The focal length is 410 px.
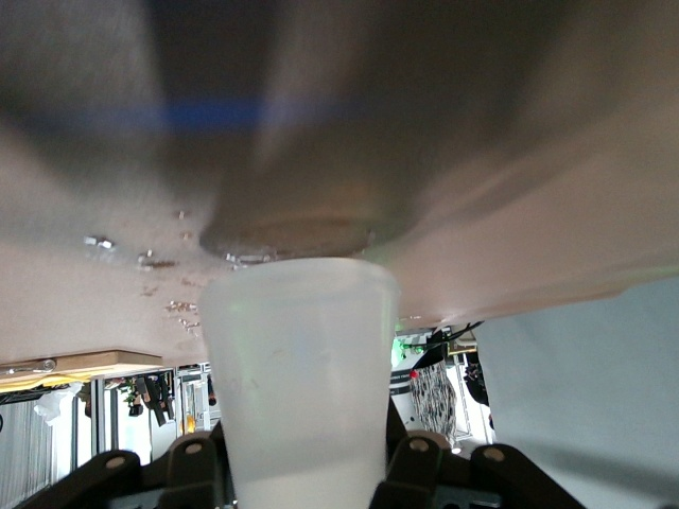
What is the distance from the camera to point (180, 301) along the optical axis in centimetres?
22.3

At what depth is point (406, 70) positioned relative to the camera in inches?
2.39

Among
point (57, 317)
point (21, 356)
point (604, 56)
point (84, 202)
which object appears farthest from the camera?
point (21, 356)

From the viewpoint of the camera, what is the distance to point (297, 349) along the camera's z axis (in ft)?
0.38

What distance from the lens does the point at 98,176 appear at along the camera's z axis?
0.08 m

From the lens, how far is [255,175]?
0.285ft

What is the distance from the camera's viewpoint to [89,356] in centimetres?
46.4

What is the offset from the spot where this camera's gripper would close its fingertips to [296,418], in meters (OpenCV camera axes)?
(-0.002, -0.014, -0.049)

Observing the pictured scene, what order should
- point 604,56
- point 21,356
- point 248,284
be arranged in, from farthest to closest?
point 21,356 → point 248,284 → point 604,56

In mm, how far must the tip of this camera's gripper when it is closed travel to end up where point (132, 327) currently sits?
194

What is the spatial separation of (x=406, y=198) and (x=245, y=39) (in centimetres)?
6.9

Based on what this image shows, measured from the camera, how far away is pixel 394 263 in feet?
0.64

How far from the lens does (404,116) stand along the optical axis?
72mm

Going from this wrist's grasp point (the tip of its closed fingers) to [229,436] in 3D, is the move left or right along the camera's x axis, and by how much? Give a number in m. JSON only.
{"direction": "left", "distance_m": 0.022}

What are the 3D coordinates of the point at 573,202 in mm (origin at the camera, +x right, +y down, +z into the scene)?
(78, -18, 137)

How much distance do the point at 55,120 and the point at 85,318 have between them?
216 millimetres

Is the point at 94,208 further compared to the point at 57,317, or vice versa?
the point at 57,317

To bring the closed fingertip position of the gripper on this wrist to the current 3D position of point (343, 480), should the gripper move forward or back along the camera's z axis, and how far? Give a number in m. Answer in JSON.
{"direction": "back", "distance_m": 0.047}

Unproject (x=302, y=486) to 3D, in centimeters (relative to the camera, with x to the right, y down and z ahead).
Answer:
(-1.1, 6.4, 11.4)

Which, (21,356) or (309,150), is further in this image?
(21,356)

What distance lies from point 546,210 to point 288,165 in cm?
10.1

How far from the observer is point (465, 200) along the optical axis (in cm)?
12.2

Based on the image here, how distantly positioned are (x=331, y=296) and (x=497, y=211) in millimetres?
63

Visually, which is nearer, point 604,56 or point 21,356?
point 604,56

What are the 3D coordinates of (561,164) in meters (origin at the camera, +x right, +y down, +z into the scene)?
(0.056, -0.023, 0.103)

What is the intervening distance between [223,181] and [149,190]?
16 mm
